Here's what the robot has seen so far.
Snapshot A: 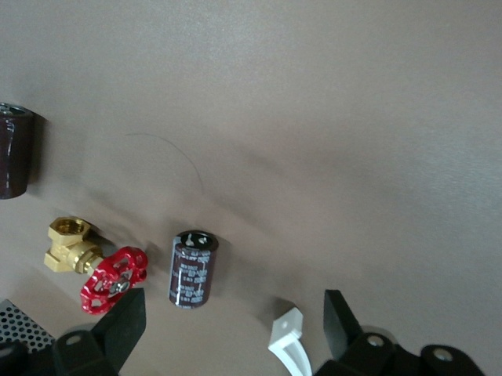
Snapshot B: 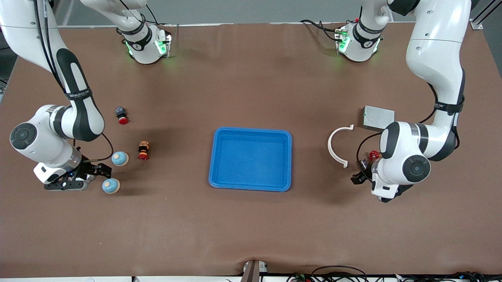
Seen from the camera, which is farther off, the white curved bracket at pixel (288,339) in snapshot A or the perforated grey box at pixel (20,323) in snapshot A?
The perforated grey box
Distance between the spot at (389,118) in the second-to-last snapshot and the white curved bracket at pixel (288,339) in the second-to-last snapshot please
0.155m
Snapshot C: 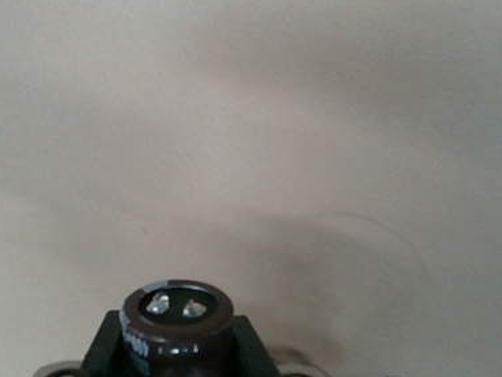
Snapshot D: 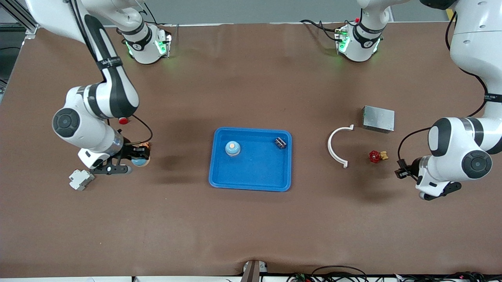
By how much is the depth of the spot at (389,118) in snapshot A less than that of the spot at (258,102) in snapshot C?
0.042m
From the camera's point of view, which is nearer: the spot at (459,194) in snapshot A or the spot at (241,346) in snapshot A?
The spot at (459,194) in snapshot A
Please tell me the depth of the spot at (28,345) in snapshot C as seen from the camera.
0.274m
